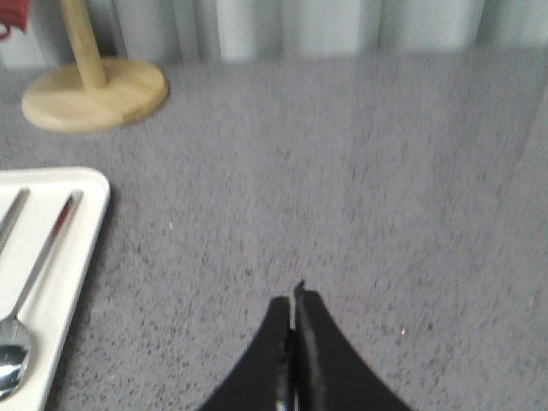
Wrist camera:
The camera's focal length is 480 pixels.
How much distance separates the camera from pixel <191, 131>?

Looks like 490 millimetres.

Pixel <329, 193>: more than 700 millimetres from the lens or not? (Y/N)

N

Please tell me the depth of pixel <17, 130> as seen from the camera.

I'd say 493 millimetres.

Compute the depth of pixel <10, 394> in camera coordinates.

Approximately 275 millimetres.

